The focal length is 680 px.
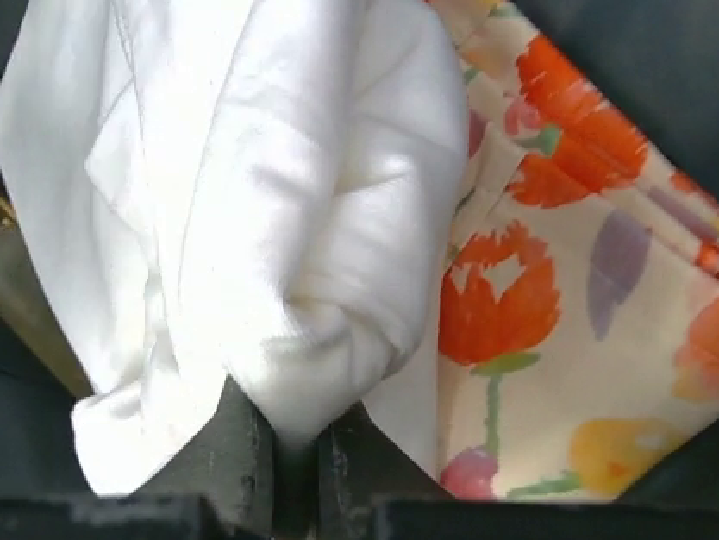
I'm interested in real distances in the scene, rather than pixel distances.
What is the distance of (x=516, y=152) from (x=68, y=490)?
0.204 m

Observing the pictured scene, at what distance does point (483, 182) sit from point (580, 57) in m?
0.060

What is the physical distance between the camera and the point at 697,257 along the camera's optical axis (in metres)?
0.144

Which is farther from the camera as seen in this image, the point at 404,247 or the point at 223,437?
the point at 404,247

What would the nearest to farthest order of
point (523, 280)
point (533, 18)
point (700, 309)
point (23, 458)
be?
1. point (700, 309)
2. point (523, 280)
3. point (533, 18)
4. point (23, 458)

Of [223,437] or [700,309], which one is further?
[700,309]

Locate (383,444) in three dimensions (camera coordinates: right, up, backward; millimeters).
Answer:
(3, -25, -96)

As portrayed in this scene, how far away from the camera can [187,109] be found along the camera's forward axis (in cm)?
15.0

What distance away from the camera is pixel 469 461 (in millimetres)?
177

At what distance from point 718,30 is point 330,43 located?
5.02 inches

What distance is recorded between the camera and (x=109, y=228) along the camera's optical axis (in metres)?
0.214

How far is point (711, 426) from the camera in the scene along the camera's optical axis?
0.149m

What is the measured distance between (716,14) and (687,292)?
3.58 inches

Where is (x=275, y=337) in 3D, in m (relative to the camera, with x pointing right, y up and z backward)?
(-0.012, -0.010, -0.095)

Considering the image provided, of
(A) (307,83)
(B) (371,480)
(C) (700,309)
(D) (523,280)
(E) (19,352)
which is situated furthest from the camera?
(E) (19,352)

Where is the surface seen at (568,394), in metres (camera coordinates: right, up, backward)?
(0.049, -0.029, -0.161)

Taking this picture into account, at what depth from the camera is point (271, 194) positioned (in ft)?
0.340

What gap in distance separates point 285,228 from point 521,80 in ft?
0.323

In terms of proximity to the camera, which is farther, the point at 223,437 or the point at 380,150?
the point at 380,150

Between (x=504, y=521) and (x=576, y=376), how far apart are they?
134 millimetres

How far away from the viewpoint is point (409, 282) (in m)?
0.117

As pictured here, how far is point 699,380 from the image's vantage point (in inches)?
5.62

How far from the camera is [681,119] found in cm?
19.5
